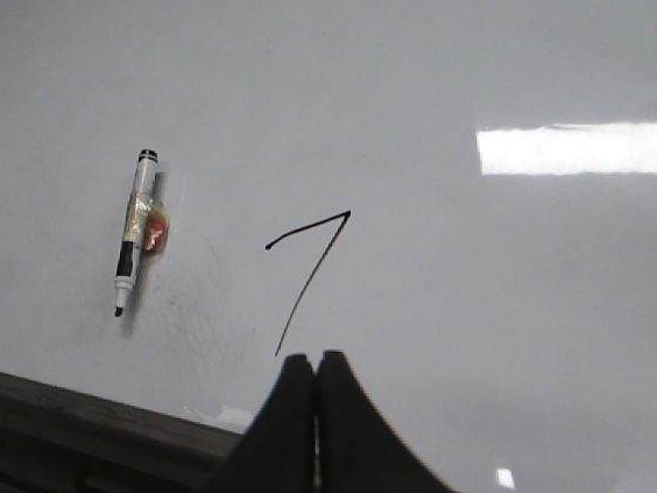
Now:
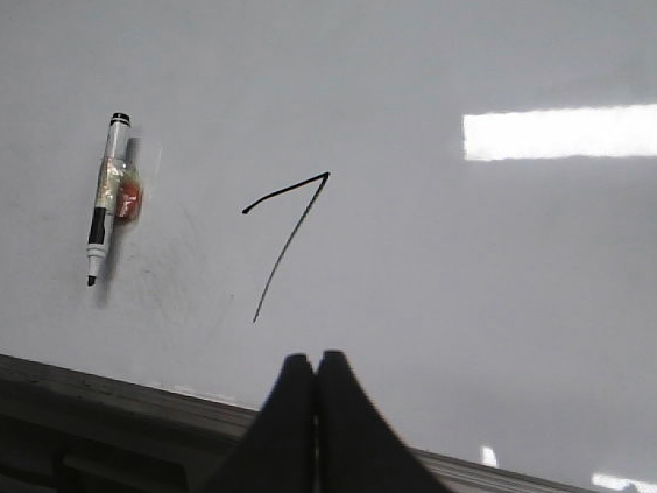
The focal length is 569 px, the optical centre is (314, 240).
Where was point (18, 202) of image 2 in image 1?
[47, 231]
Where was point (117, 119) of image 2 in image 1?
[145, 156]
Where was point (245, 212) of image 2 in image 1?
[268, 248]
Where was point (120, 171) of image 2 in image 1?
[147, 206]
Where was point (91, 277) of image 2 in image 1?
[118, 309]
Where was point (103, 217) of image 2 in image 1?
[130, 250]
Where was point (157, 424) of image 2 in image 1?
[182, 454]
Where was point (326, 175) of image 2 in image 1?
[347, 213]
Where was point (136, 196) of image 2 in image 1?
[162, 229]
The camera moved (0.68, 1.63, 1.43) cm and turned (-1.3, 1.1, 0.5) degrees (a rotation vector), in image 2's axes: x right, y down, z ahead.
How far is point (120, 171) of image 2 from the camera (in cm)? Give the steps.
In image 1: (147, 206)
Lens distortion: small
Corrected for the turn = (147, 206) rotated by (1.3, -1.1, -0.5) degrees = (134, 194)
Disparity in y = 194 - 171 = 23 px
Pixels from centre = 194 - 240 = -46 px
Depth = (focal length * move down - pixels from centre * move ahead) / disparity = (569 * 1.63 - (-46) * 1.43) / 23 = (927.47 - (-65.78)) / 23 = 993.25 / 23 = 43.2 cm
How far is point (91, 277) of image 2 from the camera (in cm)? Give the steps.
In image 1: (118, 309)
Lens distortion: small
Corrected for the turn = (118, 309) rotated by (1.3, -1.1, -0.5) degrees = (107, 298)
Disparity in y = 298 - 277 = 21 px
Pixels from centre = 298 - 240 = 58 px
Depth = (focal length * move down - pixels from centre * move ahead) / disparity = (569 * 1.63 - 58 * 1.43) / 21 = (927.47 - 82.94) / 21 = 844.53 / 21 = 40.2 cm
